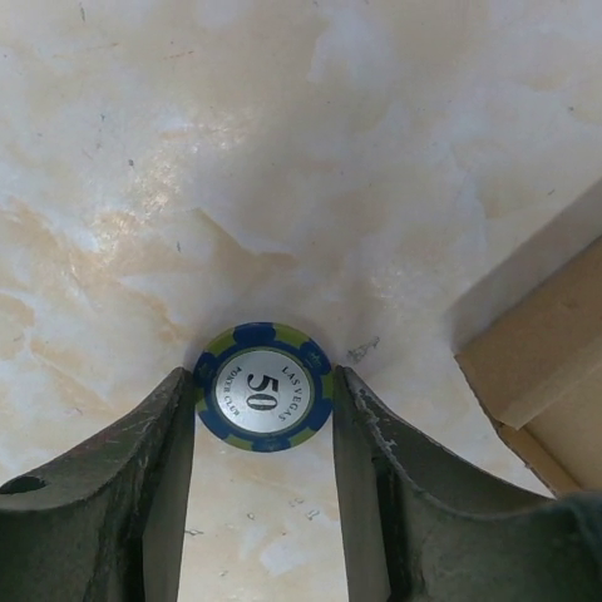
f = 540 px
1. At what distance from the camera does the round poker chip appear? No need to be exact.
6 inches.
